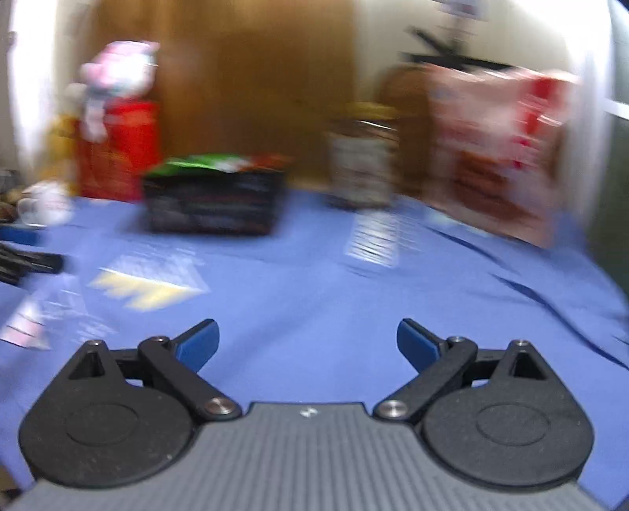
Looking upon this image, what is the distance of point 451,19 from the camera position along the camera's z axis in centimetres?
29.8

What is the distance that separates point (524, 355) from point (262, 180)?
11.63 inches

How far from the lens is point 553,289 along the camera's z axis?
0.713 ft

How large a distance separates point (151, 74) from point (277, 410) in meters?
0.67

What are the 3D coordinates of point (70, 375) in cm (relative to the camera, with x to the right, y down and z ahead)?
(-6.6, 3.5, 5.6)

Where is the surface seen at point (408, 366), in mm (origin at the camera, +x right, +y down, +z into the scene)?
(68, 78, 178)

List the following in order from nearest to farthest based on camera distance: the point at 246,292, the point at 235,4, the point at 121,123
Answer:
the point at 246,292 → the point at 235,4 → the point at 121,123

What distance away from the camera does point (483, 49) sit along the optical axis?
330mm

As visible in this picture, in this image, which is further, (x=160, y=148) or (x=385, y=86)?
(x=160, y=148)

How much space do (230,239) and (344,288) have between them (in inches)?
6.46

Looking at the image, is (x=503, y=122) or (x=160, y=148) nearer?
(x=503, y=122)

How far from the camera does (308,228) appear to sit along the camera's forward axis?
0.37 meters

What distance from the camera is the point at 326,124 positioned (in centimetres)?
46.9

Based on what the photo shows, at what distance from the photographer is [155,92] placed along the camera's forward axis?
49.6 cm

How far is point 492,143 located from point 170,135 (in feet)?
1.93

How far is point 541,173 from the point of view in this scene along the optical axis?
0.838 ft

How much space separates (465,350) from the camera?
0.08 metres

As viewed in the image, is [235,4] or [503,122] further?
[235,4]

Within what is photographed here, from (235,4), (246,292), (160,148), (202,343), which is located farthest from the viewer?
(160,148)

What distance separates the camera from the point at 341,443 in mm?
45

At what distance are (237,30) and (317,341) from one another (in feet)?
1.69

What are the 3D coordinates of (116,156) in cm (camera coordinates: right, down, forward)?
(-36.4, -18.1, 45.3)

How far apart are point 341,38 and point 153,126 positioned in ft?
1.33
